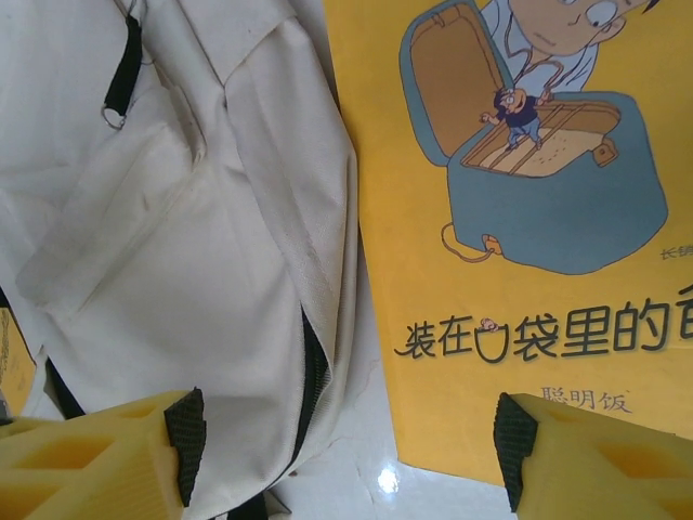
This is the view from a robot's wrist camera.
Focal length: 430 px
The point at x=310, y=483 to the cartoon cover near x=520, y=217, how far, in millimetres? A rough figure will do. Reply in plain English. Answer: 186 millimeters
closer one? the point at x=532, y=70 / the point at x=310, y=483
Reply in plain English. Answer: Looks like the point at x=532, y=70.
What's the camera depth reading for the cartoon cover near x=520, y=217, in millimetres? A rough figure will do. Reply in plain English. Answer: Looks like 139 millimeters.
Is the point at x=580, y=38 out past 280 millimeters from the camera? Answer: nope
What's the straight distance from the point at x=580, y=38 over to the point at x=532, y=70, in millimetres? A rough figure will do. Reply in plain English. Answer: That's roughly 14 millimeters.
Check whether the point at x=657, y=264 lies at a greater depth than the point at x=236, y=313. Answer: nope
